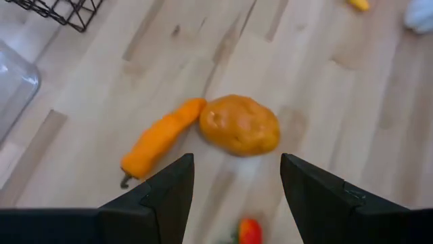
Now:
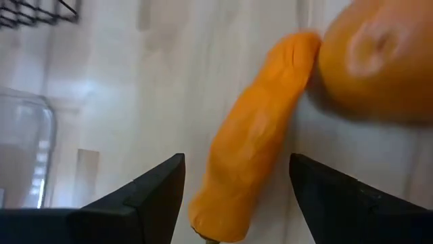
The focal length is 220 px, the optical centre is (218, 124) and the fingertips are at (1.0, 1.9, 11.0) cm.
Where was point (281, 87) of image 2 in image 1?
[182, 119]
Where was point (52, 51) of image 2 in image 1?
[54, 41]
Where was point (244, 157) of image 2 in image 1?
[157, 142]
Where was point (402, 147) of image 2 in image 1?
[222, 160]
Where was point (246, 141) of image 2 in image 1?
[160, 137]
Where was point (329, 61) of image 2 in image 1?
[203, 116]
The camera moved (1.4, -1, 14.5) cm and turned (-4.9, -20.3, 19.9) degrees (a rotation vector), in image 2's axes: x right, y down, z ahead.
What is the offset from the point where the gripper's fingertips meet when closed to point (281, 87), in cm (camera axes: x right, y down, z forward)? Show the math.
Same point in image 1: (182, 119)
Lens distortion: small
With the camera's turn undone = (182, 119) rotated by (4.9, 20.3, -19.9) degrees = (256, 99)
Shift in x = 256 - 281 = -25 px
Pixels from centre = 256 - 218 = 38 px
Depth = (focal length * move right - pixels from centre * move ahead) / shift = (220 * 1.4 - 38 * 14.5) / (-25) = (308 - 551) / (-25) = -243 / (-25) = 9.7 cm
Right of the camera = (x - centre x) * depth / focal length = (281 - 218) * 9.7 / 220 = 2.8 cm
Down from the camera = (y - centre y) * depth / focal length = (87 - 124) * 9.7 / 220 = -1.6 cm
From the fingertips = (right, down, depth) - fingertips = (2.8, -1.6, 9.7) - (1.0, 1.9, 11.0) = (1.8, -3.5, -1.3) cm
Between the fingers? no
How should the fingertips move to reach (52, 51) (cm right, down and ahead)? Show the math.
Same point in image 1: (54, 41)
Lens distortion: small
With the camera's turn undone = (54, 41) rotated by (4.9, 20.3, -19.9) degrees = (133, 76)
Shift in x = 133 - 52 = 81 px
Pixels from centre = 133 - 218 = -85 px
Depth = (focal length * move right - pixels from centre * move ahead) / shift = (220 * 1.4 - (-85) * 14.5) / 81 = (308 - (-1232.5)) / 81 = 1540.5 / 81 = 19.0 cm
Right of the camera ≈ -14.5 cm
Down from the camera ≈ -6.3 cm
From the fingertips = (right, down, depth) - fingertips = (-14.5, -6.3, 19.0) - (1.0, 1.9, 11.0) = (-15.5, -8.2, 8.0) cm
Between the fingers? no
